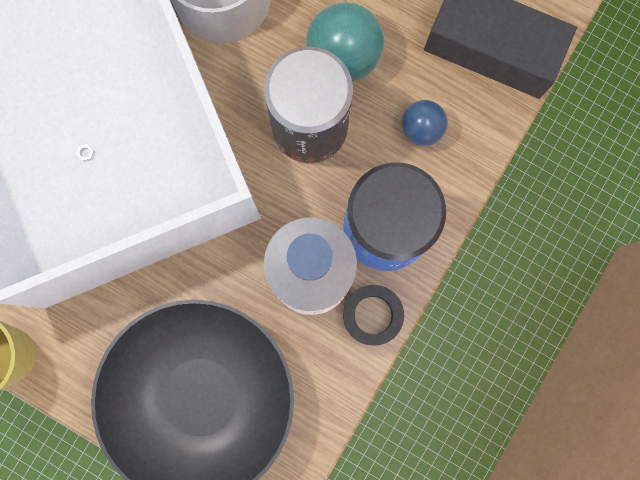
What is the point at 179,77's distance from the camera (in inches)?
30.73

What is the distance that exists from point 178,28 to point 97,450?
1.191 meters

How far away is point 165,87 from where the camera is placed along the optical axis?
77.9 cm

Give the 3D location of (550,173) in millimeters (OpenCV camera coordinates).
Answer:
(448, -129, 1733)

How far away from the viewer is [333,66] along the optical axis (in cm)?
65.9

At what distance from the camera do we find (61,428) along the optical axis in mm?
1677

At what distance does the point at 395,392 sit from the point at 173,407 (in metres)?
0.986

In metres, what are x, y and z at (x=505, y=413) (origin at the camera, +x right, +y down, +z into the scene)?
(0.350, 0.327, 1.682)

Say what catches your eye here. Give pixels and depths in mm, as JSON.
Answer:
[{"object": "ball", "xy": [424, 123], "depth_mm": 739}, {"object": "box", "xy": [502, 42], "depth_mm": 735}]

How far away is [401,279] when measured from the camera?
764 millimetres

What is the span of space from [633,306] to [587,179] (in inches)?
14.98

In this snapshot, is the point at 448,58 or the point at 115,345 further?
the point at 448,58

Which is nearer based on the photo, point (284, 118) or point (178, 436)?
point (284, 118)

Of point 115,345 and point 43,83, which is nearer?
point 115,345

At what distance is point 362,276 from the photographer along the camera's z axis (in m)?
0.765

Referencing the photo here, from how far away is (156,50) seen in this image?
2.569 ft

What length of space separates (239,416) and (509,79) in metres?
0.368

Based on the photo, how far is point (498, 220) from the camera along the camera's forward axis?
172.2 cm
